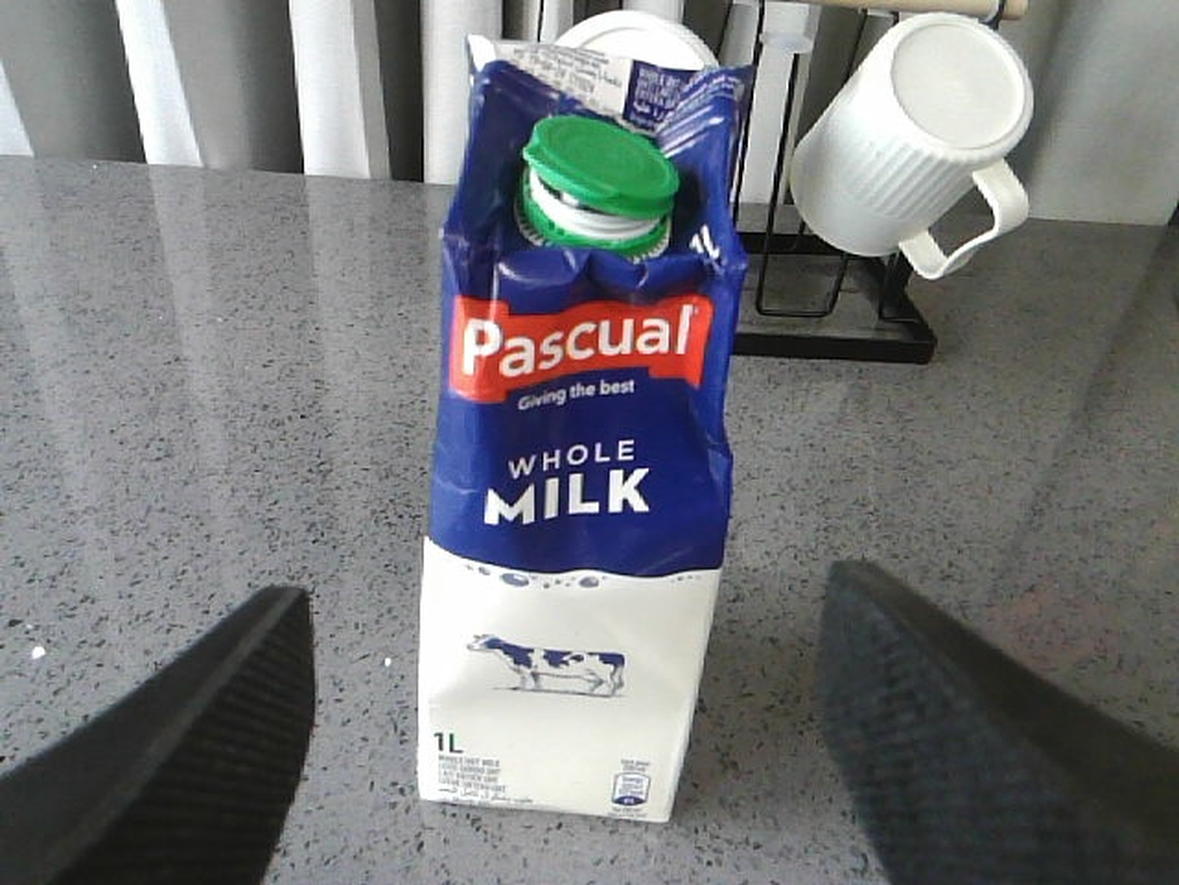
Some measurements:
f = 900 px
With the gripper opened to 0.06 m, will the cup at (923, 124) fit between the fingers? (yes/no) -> No.
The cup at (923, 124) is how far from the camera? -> 0.393 m.
